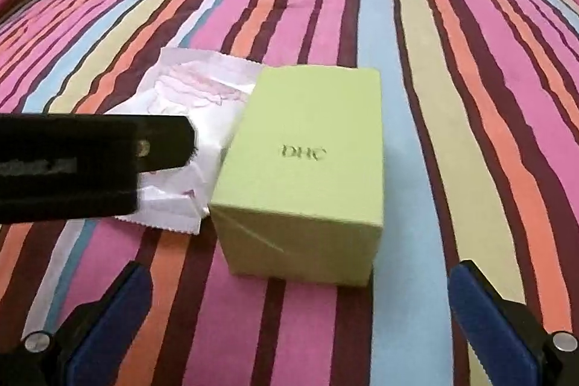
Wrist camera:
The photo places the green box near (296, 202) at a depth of eleven centimetres.
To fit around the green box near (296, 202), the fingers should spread five centimetres.
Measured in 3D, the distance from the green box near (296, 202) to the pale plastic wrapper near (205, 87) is ten centimetres.
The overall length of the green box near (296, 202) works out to nine centimetres.
